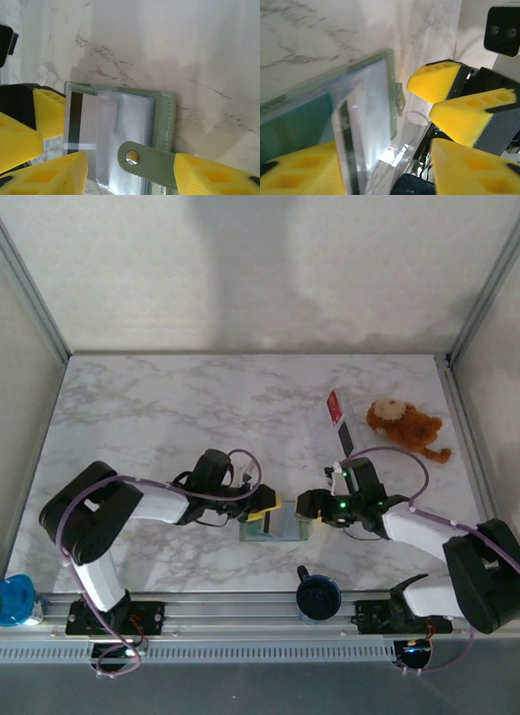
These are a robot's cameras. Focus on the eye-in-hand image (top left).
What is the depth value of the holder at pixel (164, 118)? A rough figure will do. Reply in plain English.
From where the picture was taken, the holder at pixel (164, 118) is about 113 mm away.

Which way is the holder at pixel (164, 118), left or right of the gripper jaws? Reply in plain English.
Aligning the TCP with the holder at pixel (164, 118) requires a shift to the right.

